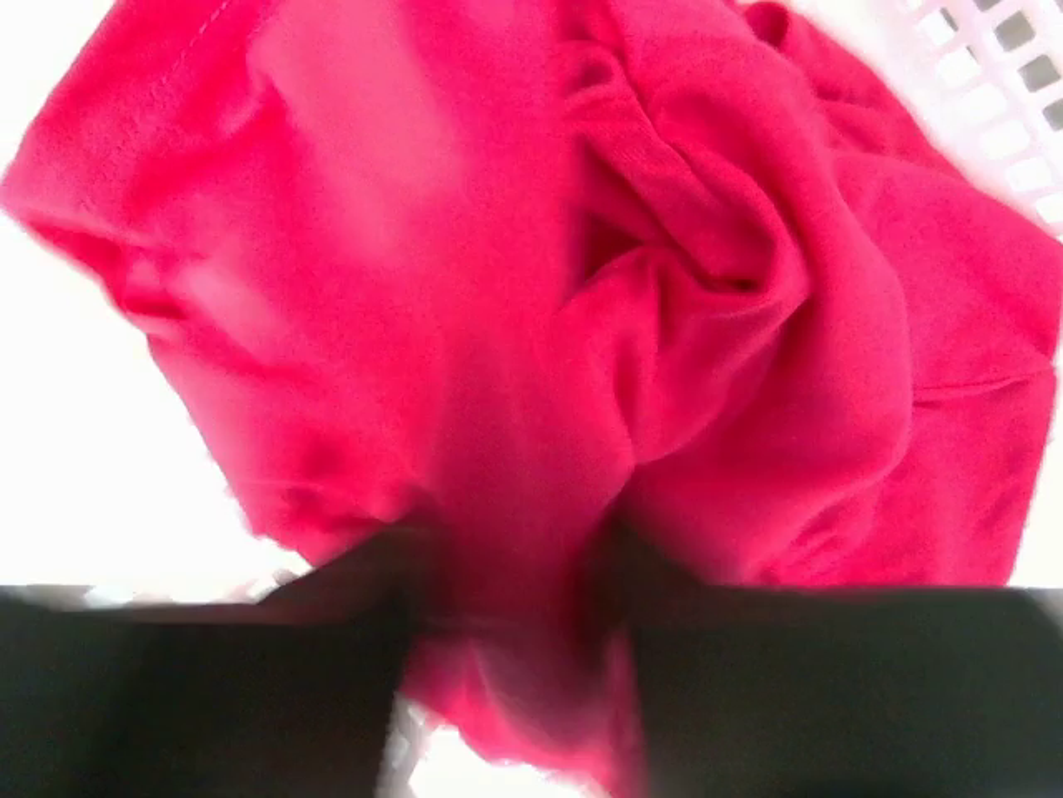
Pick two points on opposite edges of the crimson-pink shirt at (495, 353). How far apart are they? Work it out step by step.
Real size ≈ 18.6 cm
Edges: (291, 550), (827, 35)
Size in pixels = √((827 − 291)² + (550 − 35)²) = 743 px
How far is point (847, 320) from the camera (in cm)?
12.8
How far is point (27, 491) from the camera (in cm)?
20.9
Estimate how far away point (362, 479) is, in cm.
13.7
